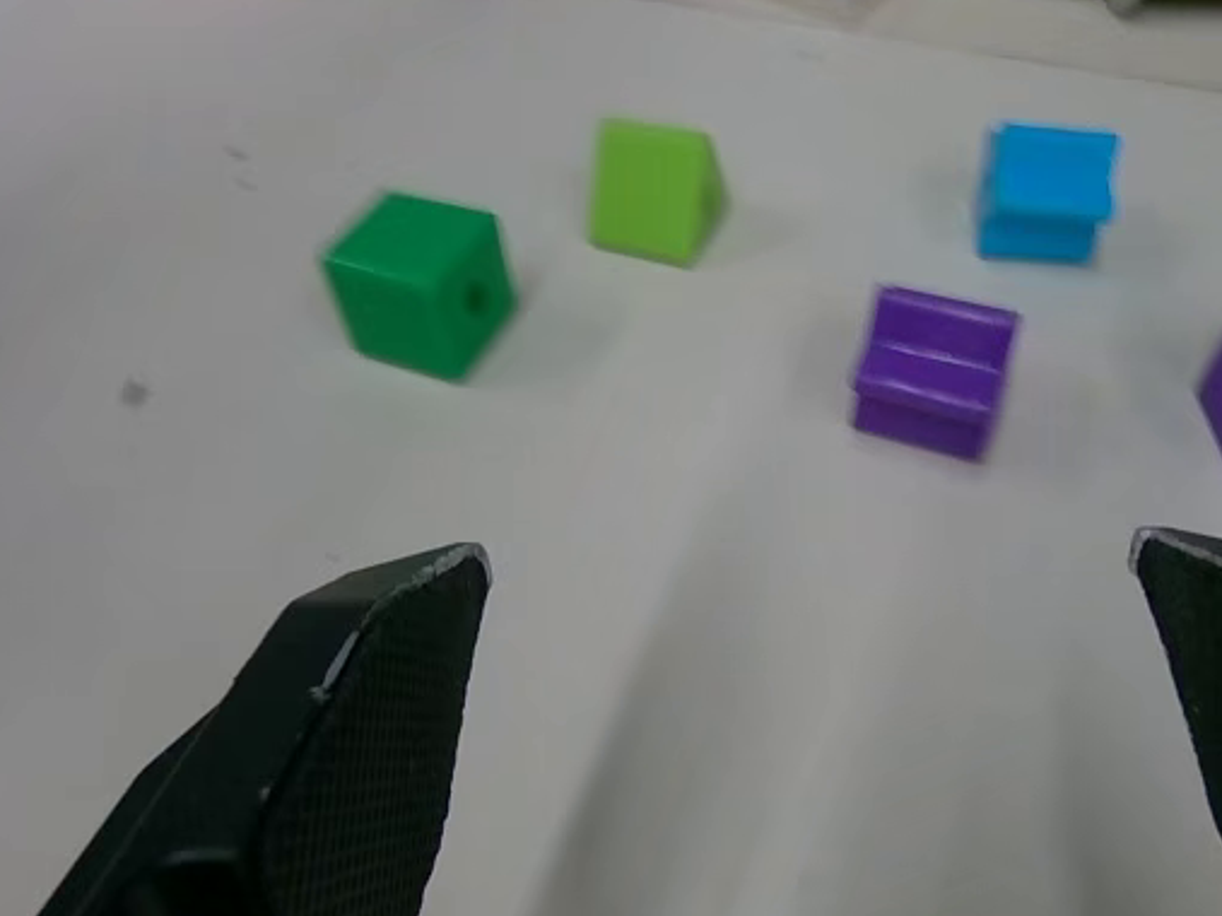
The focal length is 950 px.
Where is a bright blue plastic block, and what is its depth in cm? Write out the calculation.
Location: (1044, 196)
Edges: (983, 189), (1113, 199)
Size in pixels = sqrt((1113 - 983)^2 + (199 - 189)^2) = 130 px
Real size ≈ 3.2 cm
Depth = focal length * real size / size in pixels = 950 * 3.2 / 130 = 23.4 cm
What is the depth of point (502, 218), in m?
0.257
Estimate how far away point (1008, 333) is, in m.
0.189
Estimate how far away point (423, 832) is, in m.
0.083
